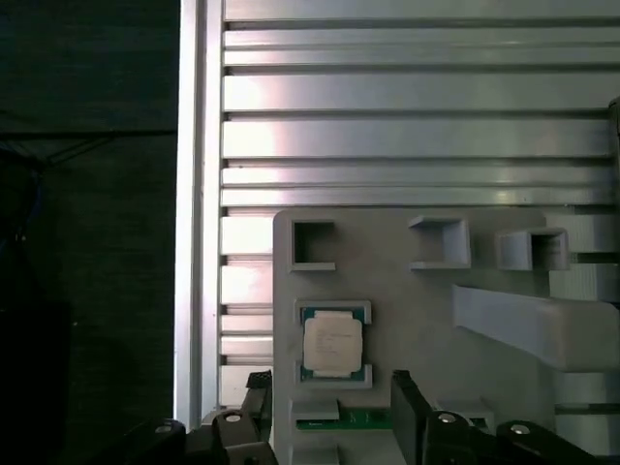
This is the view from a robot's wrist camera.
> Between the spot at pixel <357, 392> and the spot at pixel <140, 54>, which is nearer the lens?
The spot at pixel <357, 392>.
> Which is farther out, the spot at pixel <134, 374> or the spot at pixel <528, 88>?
The spot at pixel <134, 374>.
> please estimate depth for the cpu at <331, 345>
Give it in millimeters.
284 millimetres.
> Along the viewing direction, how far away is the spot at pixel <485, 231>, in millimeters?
305 millimetres.
